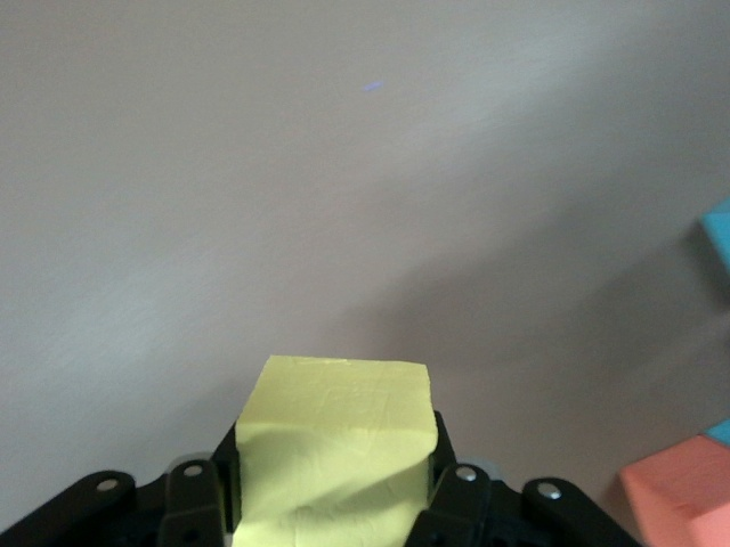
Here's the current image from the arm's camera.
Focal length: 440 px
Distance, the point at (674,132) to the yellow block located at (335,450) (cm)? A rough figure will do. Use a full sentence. The yellow block located at (335,450) lies at a distance from the point at (674,132) of about 30 centimetres.
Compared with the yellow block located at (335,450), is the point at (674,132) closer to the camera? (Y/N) N
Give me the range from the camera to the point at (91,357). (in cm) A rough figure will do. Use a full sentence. The range from the camera to the point at (91,357) is 27 centimetres.
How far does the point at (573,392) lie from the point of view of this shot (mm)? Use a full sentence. In camera coordinates, the point at (573,392) has a depth of 294 millimetres.
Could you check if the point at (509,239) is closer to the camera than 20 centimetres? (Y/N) N
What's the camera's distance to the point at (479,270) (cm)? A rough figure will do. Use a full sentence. Seen from the camera, the point at (479,270) lies at a depth of 28 centimetres.
